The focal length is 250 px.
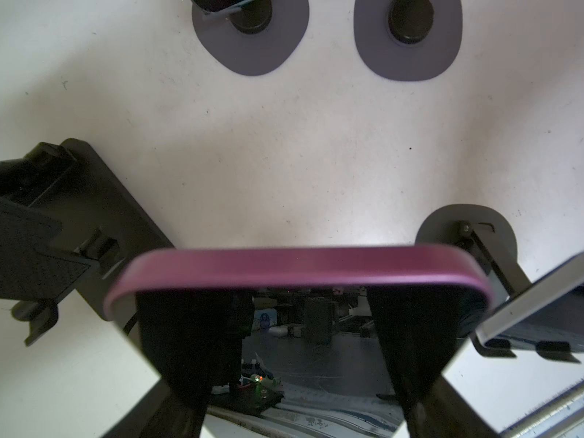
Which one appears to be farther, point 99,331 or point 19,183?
point 99,331

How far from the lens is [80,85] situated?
0.192m

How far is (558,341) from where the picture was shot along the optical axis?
12.0cm

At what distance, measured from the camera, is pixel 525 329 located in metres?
0.111

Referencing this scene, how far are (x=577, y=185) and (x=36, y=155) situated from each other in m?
0.388

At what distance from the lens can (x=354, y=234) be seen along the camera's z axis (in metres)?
0.186

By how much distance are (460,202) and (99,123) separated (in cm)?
28.0

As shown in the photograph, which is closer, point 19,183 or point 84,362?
point 19,183

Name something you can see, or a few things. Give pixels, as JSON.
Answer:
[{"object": "empty black stand plate", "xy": [70, 227]}]

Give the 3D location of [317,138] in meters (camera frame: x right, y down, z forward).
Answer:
(0.020, -0.057, 0.185)

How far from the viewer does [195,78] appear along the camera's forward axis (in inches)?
7.40

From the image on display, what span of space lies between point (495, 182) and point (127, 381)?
318 mm

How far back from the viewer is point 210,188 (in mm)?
190

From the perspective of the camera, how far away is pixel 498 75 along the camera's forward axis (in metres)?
0.178

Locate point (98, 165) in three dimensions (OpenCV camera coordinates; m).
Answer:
(-0.141, -0.037, 0.187)

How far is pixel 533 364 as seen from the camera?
183mm

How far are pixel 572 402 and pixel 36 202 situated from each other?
17.03 inches
